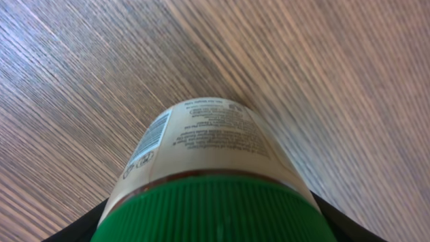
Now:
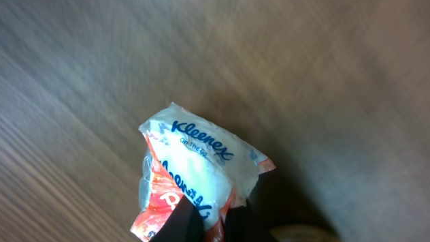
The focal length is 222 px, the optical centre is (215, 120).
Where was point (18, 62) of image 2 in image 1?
out of view
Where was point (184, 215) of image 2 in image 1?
on the gripper
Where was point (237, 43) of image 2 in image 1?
out of view
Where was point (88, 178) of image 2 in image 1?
out of view
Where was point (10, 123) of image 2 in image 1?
out of view
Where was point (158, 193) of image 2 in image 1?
out of view
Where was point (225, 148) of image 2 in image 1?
moved
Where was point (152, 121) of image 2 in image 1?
moved
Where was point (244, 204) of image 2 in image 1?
on the gripper
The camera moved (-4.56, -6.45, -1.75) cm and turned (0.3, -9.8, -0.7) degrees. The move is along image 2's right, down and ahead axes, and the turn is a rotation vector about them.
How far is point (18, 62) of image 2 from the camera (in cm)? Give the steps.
Match in image 1: out of view, so can't triangulate
Estimated depth ≈ 12.0 cm
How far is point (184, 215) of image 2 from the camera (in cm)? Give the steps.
Match in image 1: it moves with the camera, so can't triangulate
Estimated depth ≈ 6.8 cm
